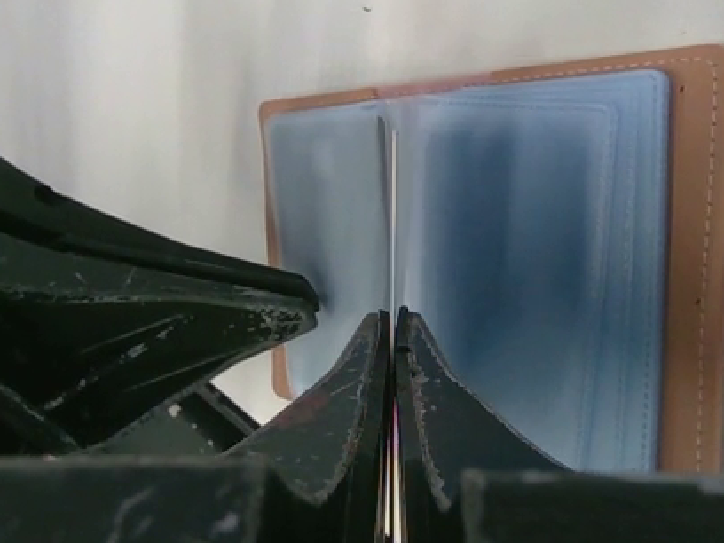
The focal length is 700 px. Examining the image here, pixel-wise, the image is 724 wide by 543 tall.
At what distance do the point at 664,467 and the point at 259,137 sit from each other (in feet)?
0.58

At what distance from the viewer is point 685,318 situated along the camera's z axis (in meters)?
0.13

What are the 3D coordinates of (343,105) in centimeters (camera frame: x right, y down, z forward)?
(-0.5, -5.0, 20.8)

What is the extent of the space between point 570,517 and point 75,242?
0.601ft

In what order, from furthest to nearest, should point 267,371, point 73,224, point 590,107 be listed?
point 267,371
point 73,224
point 590,107

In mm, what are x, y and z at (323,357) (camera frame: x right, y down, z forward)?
(-12, 27, 224)

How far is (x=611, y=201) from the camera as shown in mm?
138

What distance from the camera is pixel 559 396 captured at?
0.502 feet

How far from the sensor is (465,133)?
167mm

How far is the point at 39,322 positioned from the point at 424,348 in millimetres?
125

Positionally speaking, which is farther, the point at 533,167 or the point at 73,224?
the point at 73,224

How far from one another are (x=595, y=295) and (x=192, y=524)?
0.12 m

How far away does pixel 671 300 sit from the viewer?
13.1cm

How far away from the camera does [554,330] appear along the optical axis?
152 millimetres

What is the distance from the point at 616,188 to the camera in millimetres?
137

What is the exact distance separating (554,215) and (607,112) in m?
0.03

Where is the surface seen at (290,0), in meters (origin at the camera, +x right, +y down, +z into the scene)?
(-0.024, -0.092, 0.235)

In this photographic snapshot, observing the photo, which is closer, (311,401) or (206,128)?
(311,401)

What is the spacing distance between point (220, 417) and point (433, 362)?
209 mm

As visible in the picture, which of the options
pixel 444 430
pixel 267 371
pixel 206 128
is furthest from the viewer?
pixel 206 128

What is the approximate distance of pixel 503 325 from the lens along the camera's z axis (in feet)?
0.54

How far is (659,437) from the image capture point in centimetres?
13.6

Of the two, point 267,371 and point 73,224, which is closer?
point 73,224
